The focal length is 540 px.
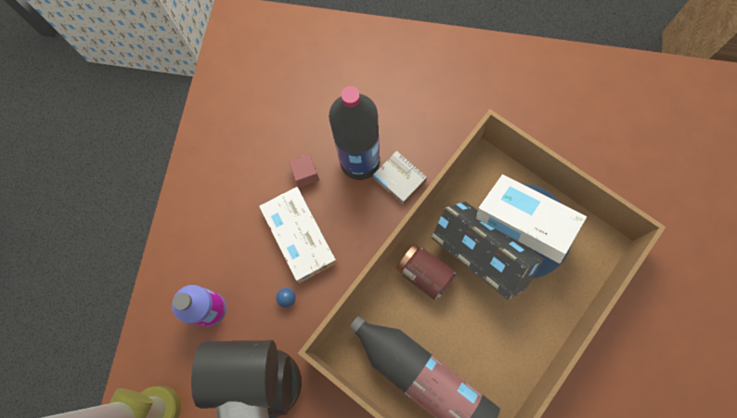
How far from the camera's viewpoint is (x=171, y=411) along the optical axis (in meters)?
1.04

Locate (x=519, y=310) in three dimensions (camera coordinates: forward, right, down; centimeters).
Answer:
(109.5, 30.5, 20.6)

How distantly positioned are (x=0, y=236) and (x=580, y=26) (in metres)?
2.27

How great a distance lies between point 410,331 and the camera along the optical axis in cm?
109.3

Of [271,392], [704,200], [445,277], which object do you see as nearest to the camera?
[271,392]

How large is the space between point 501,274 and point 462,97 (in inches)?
17.29

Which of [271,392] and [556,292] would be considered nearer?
[271,392]

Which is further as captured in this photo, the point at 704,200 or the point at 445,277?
the point at 704,200

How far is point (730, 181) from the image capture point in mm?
1154

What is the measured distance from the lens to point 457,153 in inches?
41.97

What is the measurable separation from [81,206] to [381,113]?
130.7 centimetres

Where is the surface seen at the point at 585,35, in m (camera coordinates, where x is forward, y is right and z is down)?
(2.078, 0.831, -0.663)

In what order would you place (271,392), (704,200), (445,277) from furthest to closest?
(704,200) → (445,277) → (271,392)

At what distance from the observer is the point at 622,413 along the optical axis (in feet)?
3.41

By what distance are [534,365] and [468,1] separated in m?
1.55

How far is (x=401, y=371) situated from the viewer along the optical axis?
99.1 cm

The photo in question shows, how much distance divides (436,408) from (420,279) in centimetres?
23.7

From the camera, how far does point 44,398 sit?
1.79 m

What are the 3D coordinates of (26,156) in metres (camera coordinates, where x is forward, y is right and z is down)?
(2.026, -1.257, -0.193)

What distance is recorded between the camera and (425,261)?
1.06 m

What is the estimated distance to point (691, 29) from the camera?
1.83 meters

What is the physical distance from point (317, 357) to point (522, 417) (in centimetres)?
40.2
